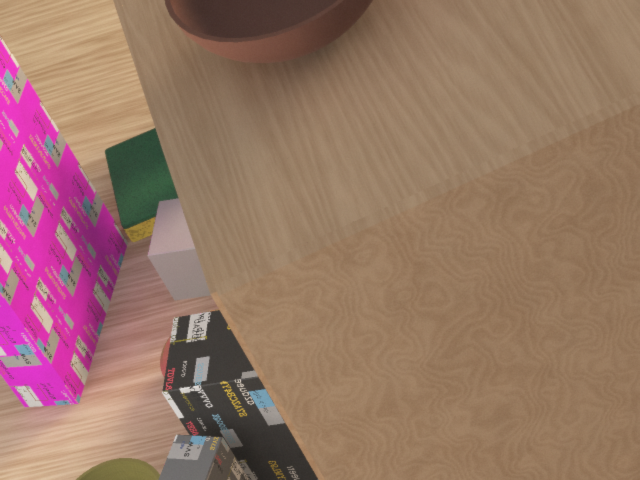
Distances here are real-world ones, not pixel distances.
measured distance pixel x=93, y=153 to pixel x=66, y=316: 0.9 ft
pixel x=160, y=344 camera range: 5.5 ft
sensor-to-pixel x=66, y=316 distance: 5.4 ft
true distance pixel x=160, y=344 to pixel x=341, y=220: 2.5 ft
